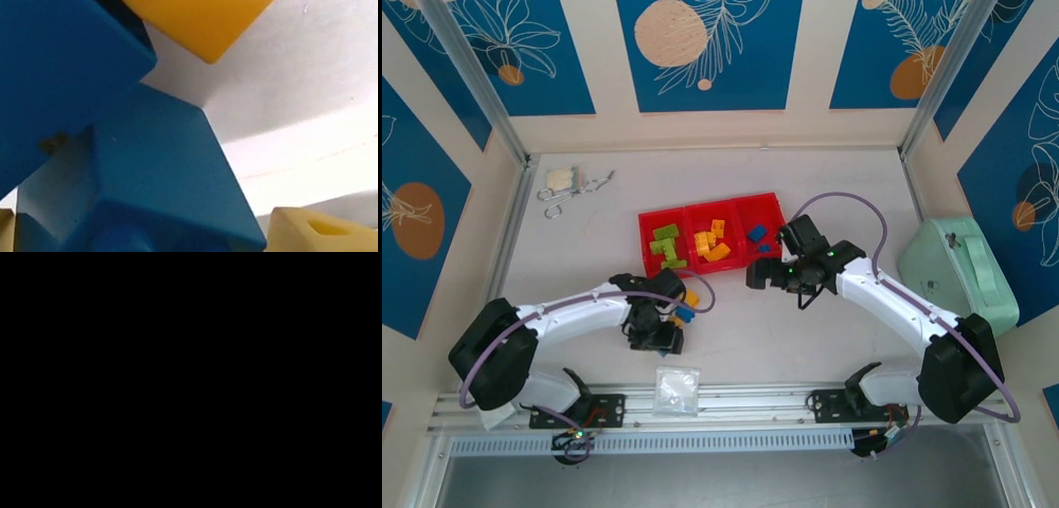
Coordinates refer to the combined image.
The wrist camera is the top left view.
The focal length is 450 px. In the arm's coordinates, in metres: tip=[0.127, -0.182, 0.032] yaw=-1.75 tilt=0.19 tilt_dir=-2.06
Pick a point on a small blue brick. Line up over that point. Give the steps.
Small blue brick: pixel (125, 185)
Going straight down, the gripper lands at: (143, 231)
Offset right in the image ~ -0.005 m
Offset up in the image ~ 0.031 m
Image right, in the arm's axes = (cos(yaw), sin(yaw)) = (cos(-1.75), sin(-1.75)) = (-0.178, -0.984)
Image up, in the arm's axes = (-sin(yaw), cos(yaw)) = (0.984, -0.178)
Move = offset right * image right + offset up * image up = -0.005 * (-0.178, -0.984) + 0.031 * (0.984, -0.178) = (0.031, -0.001) m
Goal = tip + move = (0.127, -0.182) + (0.031, -0.001) = (0.158, -0.183) m
Distance to move = sqrt(0.031**2 + (-0.001)**2) = 0.031 m
Lined up before moving (within 0.02 m)? 0.031 >= 0.02, so no
